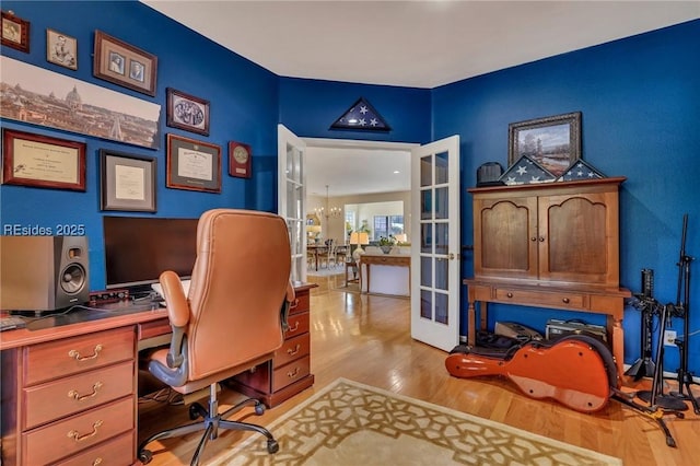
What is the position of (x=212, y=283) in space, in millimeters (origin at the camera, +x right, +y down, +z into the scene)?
(-563, 209, 1382)

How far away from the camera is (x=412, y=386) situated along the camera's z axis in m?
2.47

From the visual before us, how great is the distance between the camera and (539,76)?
3.03 metres

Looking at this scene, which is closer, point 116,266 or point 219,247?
point 219,247

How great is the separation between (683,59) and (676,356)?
2.24m

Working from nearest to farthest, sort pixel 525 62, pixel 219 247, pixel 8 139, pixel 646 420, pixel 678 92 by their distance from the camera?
pixel 219 247 < pixel 8 139 < pixel 646 420 < pixel 678 92 < pixel 525 62

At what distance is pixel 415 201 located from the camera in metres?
3.59

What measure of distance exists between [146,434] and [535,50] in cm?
395

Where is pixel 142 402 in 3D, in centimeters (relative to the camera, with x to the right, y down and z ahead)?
(-135, 110, 219)

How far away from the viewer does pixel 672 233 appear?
2.55m

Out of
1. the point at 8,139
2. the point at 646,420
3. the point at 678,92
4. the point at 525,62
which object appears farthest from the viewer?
the point at 525,62

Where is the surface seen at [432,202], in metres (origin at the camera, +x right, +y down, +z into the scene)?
(0.84, -0.31, 3.44)

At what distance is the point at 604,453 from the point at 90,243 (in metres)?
3.01

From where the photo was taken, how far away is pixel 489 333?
313 cm

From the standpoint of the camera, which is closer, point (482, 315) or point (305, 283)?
point (305, 283)

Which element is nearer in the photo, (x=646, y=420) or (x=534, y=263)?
(x=646, y=420)

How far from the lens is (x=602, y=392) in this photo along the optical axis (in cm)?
203

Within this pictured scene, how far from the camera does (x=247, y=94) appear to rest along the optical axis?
296cm

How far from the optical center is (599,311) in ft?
7.98

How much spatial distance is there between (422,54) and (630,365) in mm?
3073

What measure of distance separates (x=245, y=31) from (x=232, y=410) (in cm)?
260

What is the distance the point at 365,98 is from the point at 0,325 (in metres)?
3.15

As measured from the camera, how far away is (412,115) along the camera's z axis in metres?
3.57
